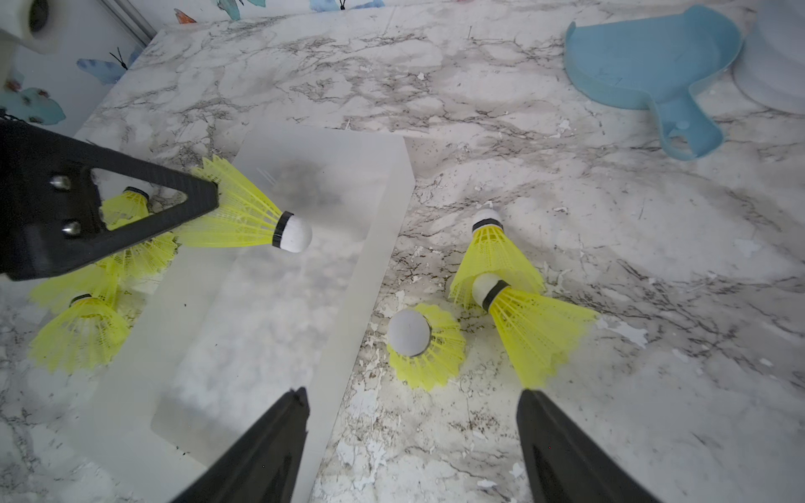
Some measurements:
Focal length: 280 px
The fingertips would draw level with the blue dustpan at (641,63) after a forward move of 26.6 cm.
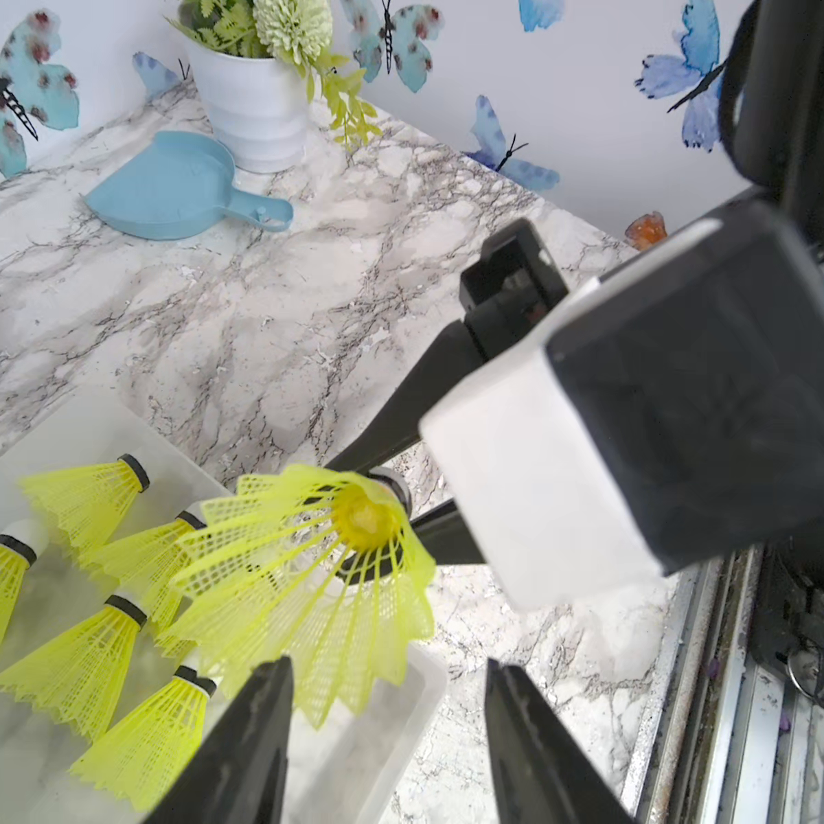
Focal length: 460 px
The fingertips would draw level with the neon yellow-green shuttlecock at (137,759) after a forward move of 7.1 cm.
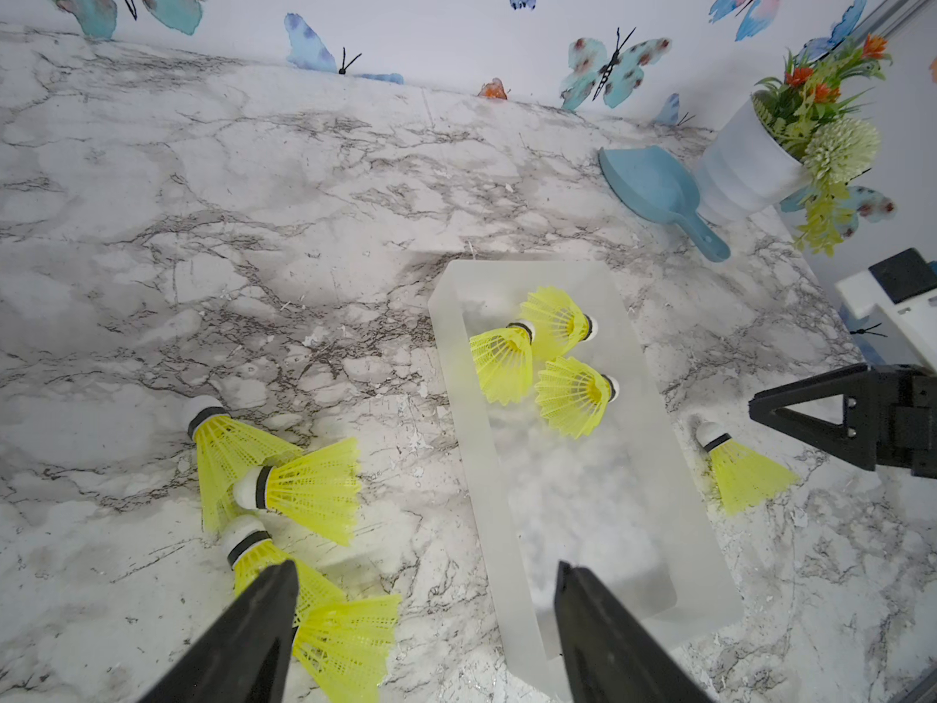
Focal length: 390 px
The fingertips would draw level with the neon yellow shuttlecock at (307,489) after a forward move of 12.4 cm.
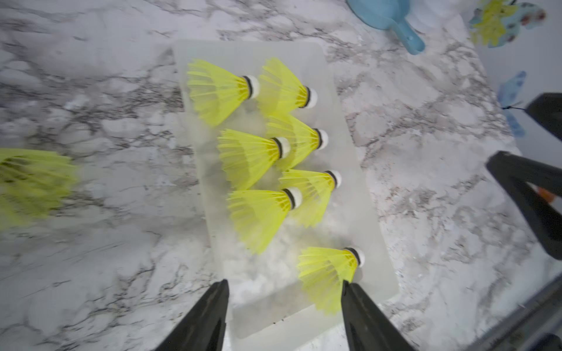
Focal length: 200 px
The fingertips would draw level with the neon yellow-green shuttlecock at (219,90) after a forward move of 15.4 cm.
